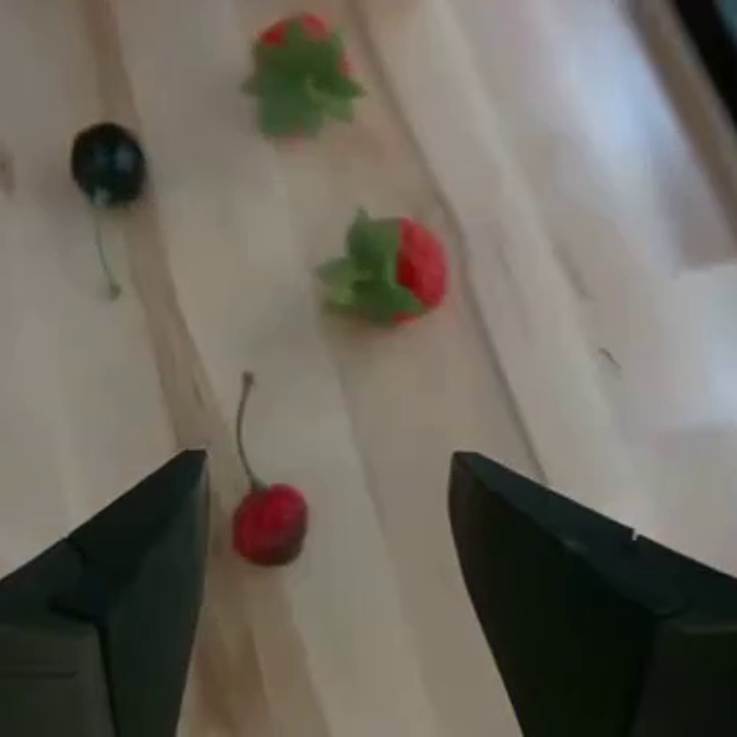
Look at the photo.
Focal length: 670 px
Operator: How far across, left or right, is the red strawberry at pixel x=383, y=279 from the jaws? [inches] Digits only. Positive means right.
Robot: 0.7
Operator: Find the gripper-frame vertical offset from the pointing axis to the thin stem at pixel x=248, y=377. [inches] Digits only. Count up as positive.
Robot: -0.9
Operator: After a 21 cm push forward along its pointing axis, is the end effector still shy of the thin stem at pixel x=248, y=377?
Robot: No.
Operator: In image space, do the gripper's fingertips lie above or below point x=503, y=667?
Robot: Above.
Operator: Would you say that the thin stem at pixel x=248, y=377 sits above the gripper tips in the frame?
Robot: Yes.
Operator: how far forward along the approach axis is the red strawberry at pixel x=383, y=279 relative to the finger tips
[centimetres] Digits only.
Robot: 9.9
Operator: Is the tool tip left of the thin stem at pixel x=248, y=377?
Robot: No.
